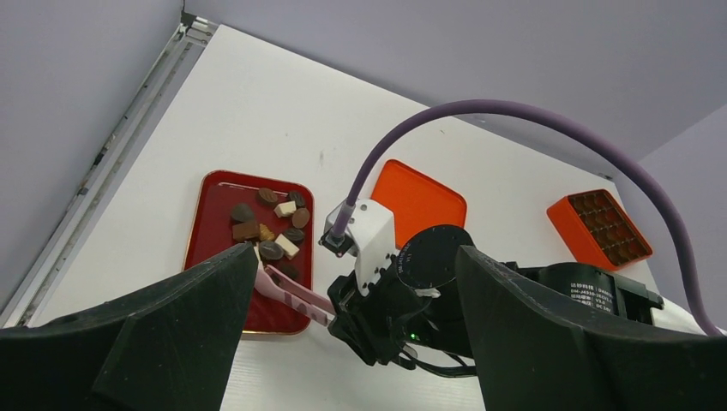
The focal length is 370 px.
**Question:** Pick the nearer of the red tray at <214, 223> and pixel <222, 24>.
**Answer:** Looks like the red tray at <214, 223>.

**Question:** Range to pixel <573, 342>? Use cm.
**Answer:** It's about 6 centimetres away.

**Question:** Estimate the true distance between pixel <222, 24> and the red tray at <214, 223>. Use cm.
**Answer:** Somewhere around 48 centimetres.

